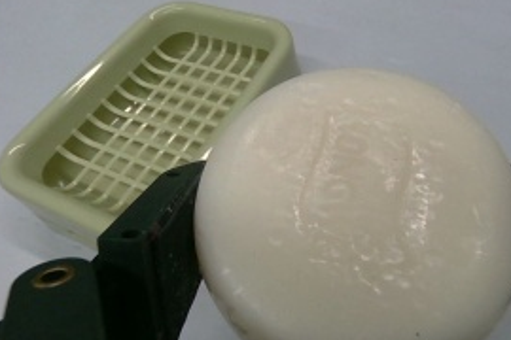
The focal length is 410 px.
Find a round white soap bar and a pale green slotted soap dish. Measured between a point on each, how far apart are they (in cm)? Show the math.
Round white soap bar: at (362, 235), depth ≈ 7.2 cm
Pale green slotted soap dish: at (137, 119), depth ≈ 18.8 cm
Offset across the image ≈ 9.6 cm
Depth offset = 18.8 - 7.2 = 11.6 cm
Distance = sqrt(offset across the image^2 + depth offset^2) = sqrt(9.6^2 + 11.6^2) = 15.1 cm
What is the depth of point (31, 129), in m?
0.17
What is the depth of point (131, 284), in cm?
6.7
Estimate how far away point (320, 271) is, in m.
0.07
